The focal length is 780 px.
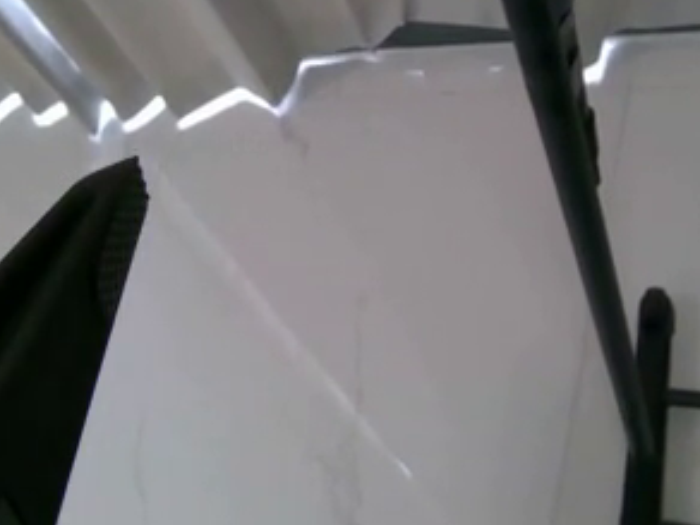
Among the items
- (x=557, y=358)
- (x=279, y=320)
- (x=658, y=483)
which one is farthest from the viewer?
(x=279, y=320)

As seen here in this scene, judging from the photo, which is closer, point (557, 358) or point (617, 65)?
point (557, 358)

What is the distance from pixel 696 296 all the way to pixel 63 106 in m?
1.25

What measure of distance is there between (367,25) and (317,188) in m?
0.32

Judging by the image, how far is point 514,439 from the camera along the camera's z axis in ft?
2.92

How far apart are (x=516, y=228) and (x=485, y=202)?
0.224 feet

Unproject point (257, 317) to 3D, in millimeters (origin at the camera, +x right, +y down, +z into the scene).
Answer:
(-130, 77, 1123)

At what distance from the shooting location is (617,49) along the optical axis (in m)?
1.16

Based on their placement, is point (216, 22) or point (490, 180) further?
point (216, 22)

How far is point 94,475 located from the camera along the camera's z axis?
107.5 centimetres

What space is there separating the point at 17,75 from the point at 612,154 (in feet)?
3.81

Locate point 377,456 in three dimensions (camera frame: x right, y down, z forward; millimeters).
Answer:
(34, 228, 939)

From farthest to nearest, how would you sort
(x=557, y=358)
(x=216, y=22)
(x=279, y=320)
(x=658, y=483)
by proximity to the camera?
(x=216, y=22)
(x=279, y=320)
(x=557, y=358)
(x=658, y=483)

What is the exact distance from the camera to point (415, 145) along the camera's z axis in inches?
47.18

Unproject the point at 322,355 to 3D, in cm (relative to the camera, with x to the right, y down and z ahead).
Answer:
(-3.5, 12.3, 104.7)

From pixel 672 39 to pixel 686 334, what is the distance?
1.635 ft

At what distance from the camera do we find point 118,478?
1.06 m

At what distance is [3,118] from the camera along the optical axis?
5.371 feet

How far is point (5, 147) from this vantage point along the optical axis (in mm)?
1581

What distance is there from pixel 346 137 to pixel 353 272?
267mm

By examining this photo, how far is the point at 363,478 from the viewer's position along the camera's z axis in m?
0.93

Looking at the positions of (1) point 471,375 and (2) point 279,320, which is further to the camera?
(2) point 279,320

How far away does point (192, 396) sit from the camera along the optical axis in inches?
42.85
